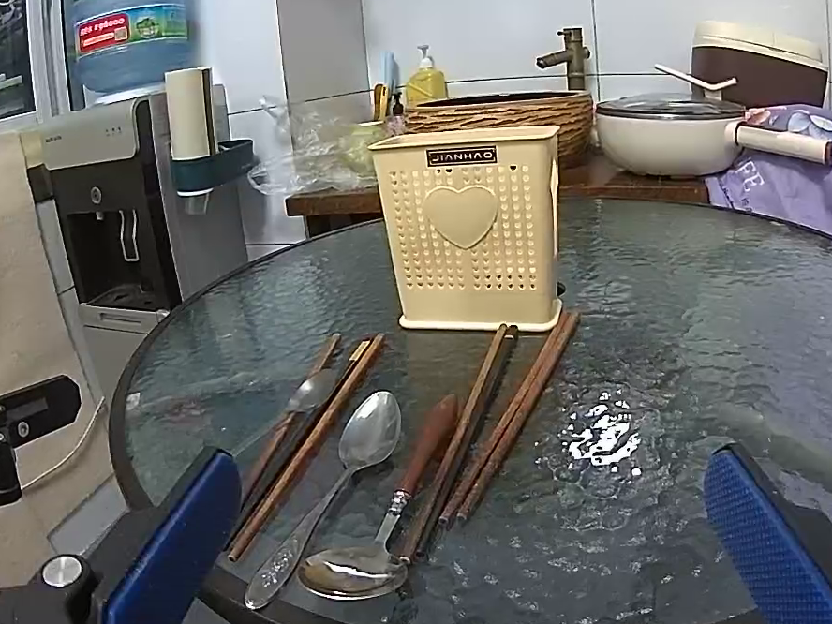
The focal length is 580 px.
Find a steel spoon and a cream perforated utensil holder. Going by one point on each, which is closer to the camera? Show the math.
Steel spoon: at (373, 431), depth ~ 31.6 cm
Cream perforated utensil holder: at (467, 199), depth ~ 43.0 cm
Depths: 31.6 < 43.0
Closer to the camera: steel spoon
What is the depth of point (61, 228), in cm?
101.4
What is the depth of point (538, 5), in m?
1.28
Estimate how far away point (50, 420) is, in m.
0.16
